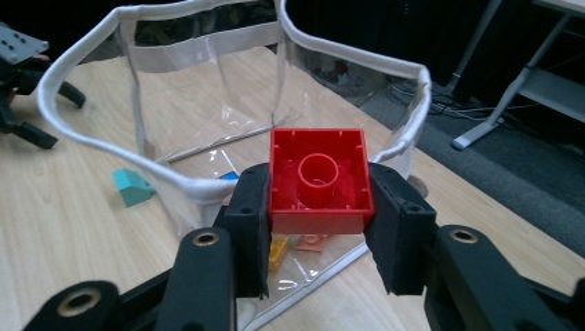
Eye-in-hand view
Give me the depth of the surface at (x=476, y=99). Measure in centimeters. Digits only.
196.5
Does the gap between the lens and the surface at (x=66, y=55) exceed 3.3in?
yes
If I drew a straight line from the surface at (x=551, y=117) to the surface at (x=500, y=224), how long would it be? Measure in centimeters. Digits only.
180.5
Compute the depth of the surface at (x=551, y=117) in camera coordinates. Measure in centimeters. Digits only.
169.8
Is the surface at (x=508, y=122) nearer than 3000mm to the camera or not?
yes
